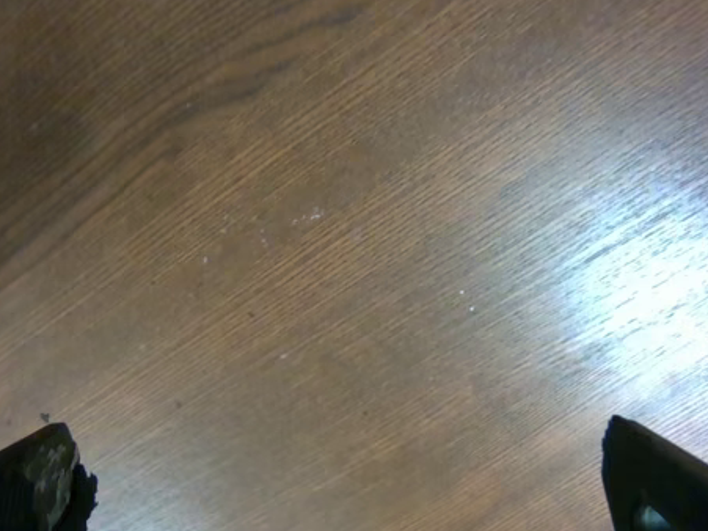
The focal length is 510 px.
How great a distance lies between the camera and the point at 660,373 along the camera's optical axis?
0.268 m

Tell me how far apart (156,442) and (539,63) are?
26.1cm

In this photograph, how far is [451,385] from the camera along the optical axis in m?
0.263

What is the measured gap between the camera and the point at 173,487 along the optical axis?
270 millimetres

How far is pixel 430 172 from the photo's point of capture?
0.234 meters

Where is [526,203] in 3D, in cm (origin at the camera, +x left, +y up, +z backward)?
(-7.9, 2.9, -24.1)

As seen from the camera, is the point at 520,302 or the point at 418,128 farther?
the point at 520,302

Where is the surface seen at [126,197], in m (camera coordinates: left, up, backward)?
(0.105, 0.031, -0.228)

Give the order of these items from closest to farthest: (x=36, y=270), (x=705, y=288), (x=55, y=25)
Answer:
1. (x=55, y=25)
2. (x=36, y=270)
3. (x=705, y=288)

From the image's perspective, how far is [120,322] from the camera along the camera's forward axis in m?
0.243

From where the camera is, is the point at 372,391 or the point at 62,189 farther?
the point at 372,391

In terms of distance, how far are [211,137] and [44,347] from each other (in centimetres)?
13.6

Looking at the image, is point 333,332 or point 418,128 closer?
point 418,128

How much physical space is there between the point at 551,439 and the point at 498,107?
0.566 ft

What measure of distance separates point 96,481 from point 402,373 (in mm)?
176

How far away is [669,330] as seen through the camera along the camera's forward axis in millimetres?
262

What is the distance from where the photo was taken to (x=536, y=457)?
27.7 cm

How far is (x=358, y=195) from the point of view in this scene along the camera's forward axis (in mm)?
235

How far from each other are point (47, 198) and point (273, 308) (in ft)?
0.383

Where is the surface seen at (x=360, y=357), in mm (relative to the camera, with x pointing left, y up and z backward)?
(-3, -46, -256)

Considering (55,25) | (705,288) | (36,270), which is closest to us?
(55,25)

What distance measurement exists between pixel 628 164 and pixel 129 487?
30.0 centimetres

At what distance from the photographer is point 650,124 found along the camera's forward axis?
0.770 ft
